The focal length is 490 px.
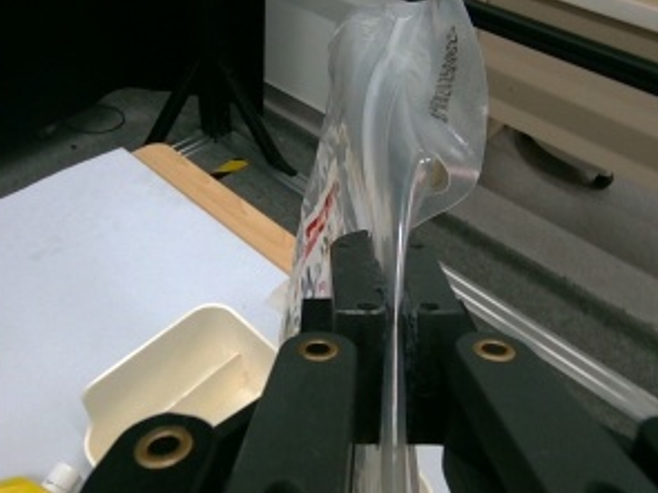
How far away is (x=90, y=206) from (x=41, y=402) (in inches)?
10.10

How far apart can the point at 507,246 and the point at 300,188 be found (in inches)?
26.49

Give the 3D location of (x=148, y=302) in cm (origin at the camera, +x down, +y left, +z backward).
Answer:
(5.8, 18.9, -50.9)

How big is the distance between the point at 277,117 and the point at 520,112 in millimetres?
912

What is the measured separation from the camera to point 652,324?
1.299m

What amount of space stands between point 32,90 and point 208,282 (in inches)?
51.45

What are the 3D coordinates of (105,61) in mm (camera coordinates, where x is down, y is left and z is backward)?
(-607, 731, -1578)

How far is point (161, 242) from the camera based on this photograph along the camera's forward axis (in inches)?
22.33

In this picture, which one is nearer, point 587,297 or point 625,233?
point 587,297

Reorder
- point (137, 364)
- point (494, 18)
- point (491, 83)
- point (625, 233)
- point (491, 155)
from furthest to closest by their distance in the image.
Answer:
1. point (491, 155)
2. point (625, 233)
3. point (491, 83)
4. point (494, 18)
5. point (137, 364)

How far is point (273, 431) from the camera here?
55 millimetres

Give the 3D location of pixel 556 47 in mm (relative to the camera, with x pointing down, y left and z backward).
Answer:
(-352, -403, -846)

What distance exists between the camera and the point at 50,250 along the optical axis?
1.793 feet

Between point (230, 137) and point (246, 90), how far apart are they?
20.5 centimetres

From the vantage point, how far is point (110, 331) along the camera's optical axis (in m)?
0.483

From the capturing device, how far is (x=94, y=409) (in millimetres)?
358

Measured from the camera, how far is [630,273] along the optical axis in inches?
56.05

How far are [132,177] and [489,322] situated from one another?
965 mm

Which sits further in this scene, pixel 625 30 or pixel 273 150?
pixel 273 150

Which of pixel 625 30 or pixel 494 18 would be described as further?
pixel 625 30

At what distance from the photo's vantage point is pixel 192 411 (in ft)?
1.307

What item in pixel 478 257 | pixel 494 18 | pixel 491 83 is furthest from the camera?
pixel 478 257

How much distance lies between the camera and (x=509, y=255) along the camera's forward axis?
143.9cm
